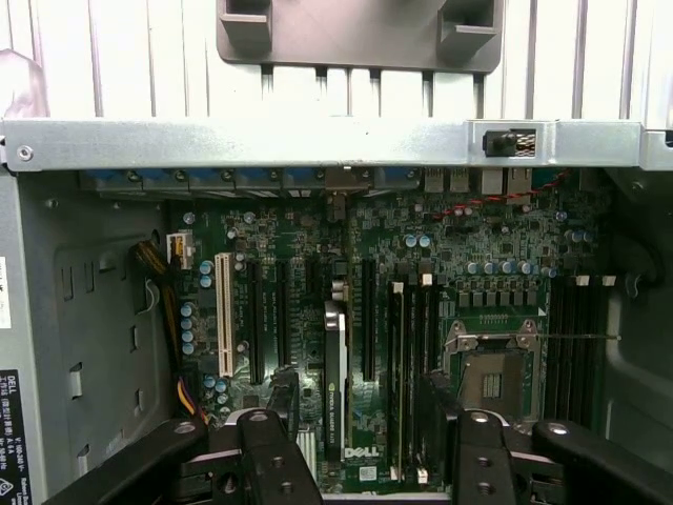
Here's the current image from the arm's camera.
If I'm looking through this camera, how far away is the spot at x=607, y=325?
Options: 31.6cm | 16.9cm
31.6cm
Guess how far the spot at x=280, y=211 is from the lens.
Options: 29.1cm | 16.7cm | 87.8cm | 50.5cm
29.1cm
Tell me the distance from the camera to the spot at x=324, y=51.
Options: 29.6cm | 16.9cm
29.6cm
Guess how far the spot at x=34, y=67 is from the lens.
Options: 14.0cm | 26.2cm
26.2cm
